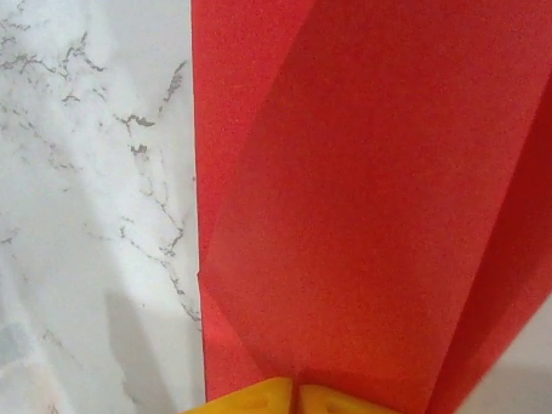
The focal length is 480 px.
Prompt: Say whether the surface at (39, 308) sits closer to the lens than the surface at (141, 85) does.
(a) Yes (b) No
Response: b

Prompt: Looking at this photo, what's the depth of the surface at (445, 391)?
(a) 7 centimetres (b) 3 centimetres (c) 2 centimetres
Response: a

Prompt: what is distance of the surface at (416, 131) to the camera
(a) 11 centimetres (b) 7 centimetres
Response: b

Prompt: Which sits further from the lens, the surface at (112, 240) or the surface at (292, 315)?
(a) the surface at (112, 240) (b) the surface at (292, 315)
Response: a

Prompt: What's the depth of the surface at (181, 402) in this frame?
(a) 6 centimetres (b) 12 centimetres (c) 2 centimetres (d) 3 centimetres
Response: b

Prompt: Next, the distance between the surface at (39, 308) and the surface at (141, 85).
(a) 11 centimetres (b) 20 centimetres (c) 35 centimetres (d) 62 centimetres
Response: a

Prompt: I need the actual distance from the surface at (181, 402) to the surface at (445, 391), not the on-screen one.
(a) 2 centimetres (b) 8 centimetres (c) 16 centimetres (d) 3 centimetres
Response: b

